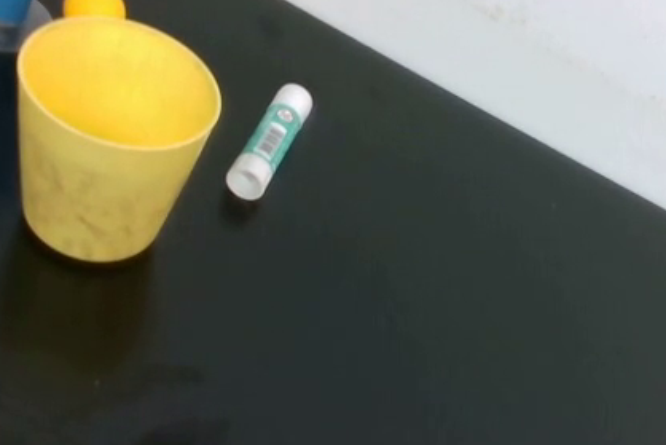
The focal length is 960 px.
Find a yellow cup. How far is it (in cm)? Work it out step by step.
Pixel: (120, 104)
Opposite edges: (119, 19), (119, 259)
Apparent span = 259 - 19 = 240 px
Actual span ≈ 10.5 cm
Distance from the camera = focal length * actual span / apparent span = 960 * 10.5 / 240 = 42.0 cm
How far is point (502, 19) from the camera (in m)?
0.622
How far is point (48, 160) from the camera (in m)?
0.386
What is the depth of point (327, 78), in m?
0.601
